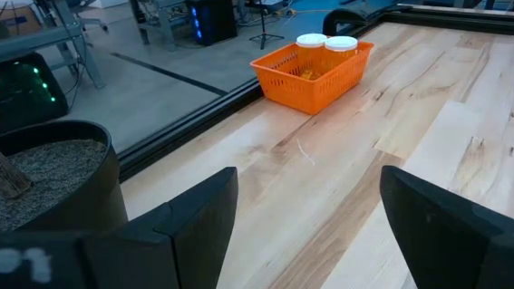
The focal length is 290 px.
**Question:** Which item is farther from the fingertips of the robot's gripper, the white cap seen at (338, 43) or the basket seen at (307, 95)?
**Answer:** white cap

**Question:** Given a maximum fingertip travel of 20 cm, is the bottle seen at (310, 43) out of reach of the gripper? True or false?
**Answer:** True

